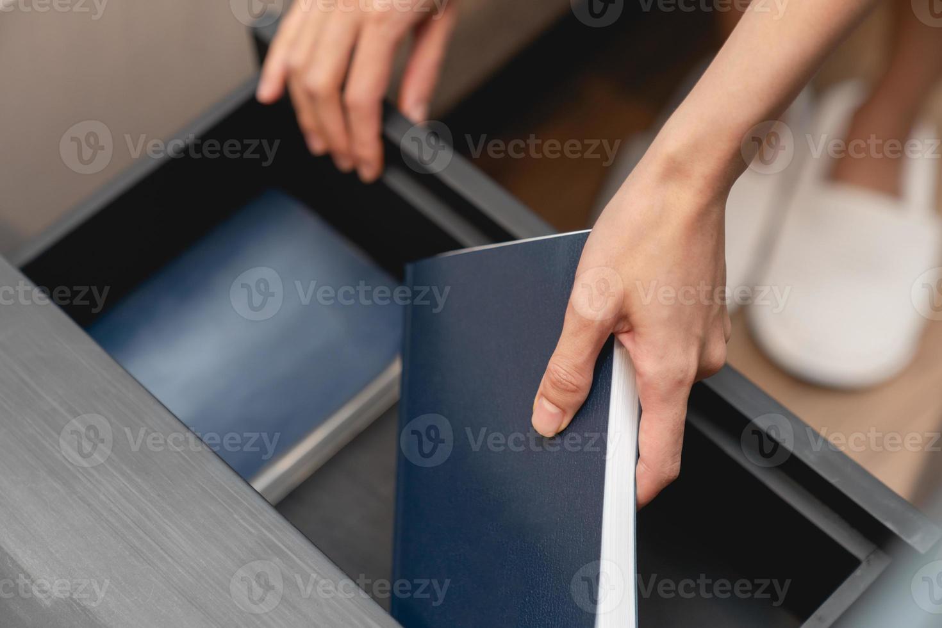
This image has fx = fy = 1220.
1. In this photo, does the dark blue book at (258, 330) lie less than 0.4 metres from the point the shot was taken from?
no
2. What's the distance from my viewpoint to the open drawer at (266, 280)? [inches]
26.1 inches
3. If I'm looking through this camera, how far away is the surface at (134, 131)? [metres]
0.794 metres
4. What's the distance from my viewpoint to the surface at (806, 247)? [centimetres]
95.8 centimetres
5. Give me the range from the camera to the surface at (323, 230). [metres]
0.686 metres
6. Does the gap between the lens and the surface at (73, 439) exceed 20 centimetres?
yes
